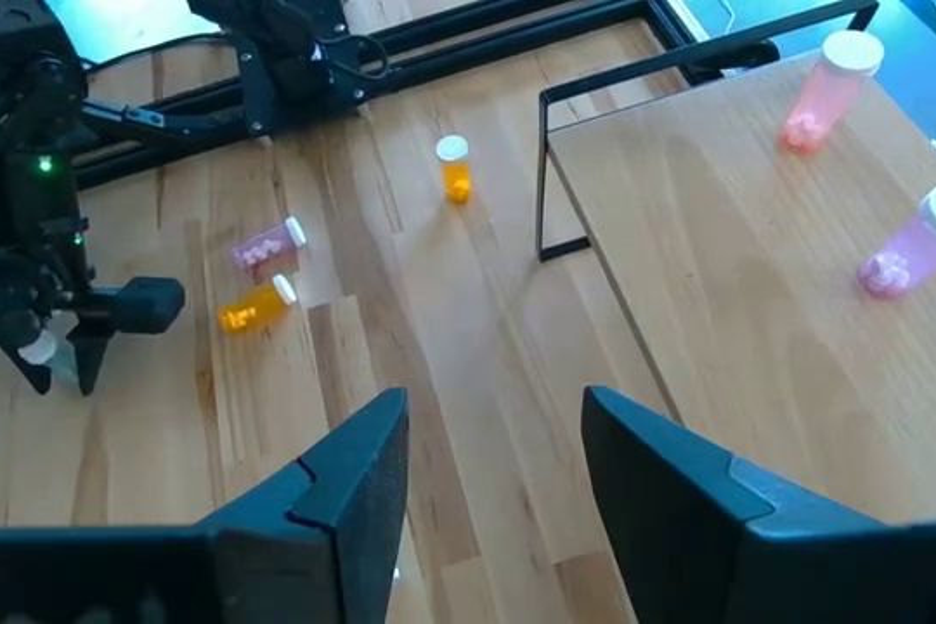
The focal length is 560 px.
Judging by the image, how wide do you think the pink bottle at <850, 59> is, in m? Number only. 0.025
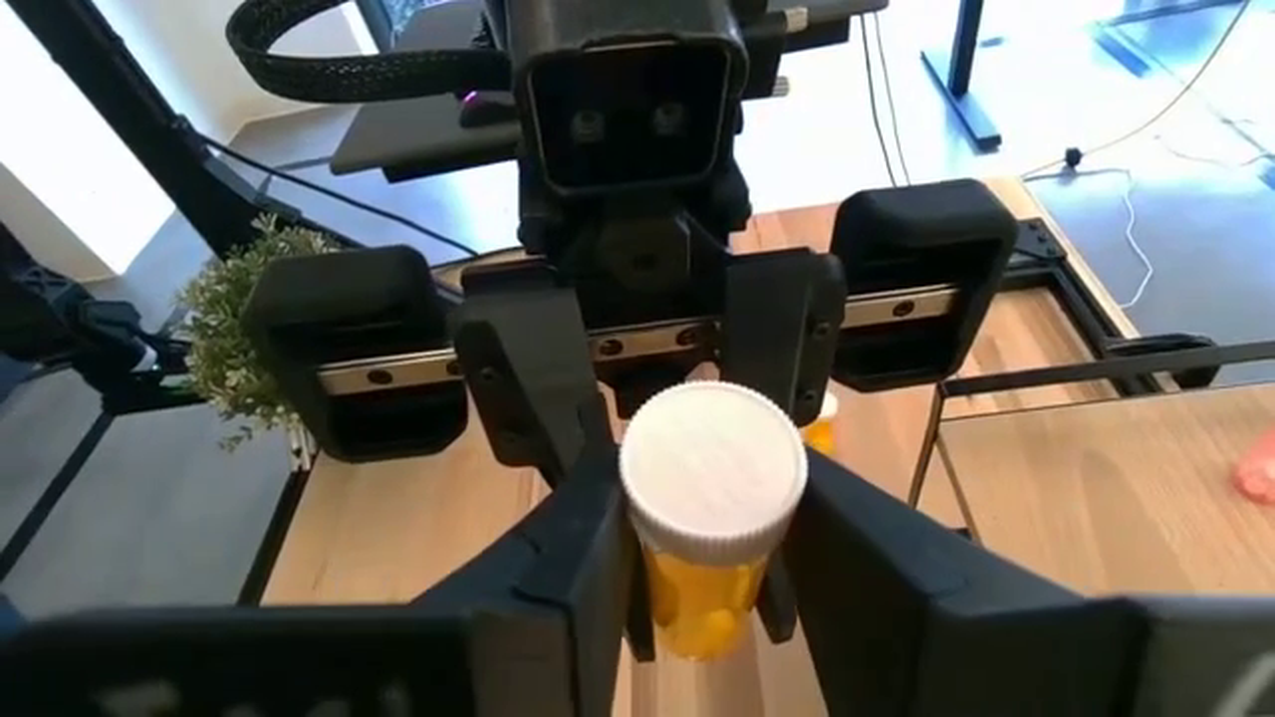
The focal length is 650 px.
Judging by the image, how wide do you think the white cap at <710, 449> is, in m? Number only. 0.025
